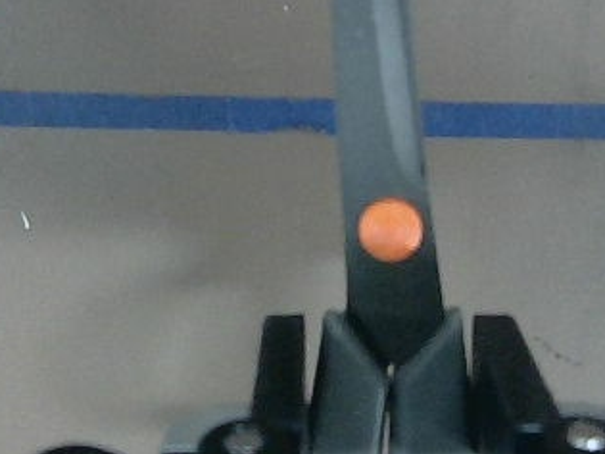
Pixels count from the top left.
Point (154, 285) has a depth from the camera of 258 mm.
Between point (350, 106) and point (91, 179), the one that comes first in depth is point (350, 106).
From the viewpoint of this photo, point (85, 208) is 253 mm away.
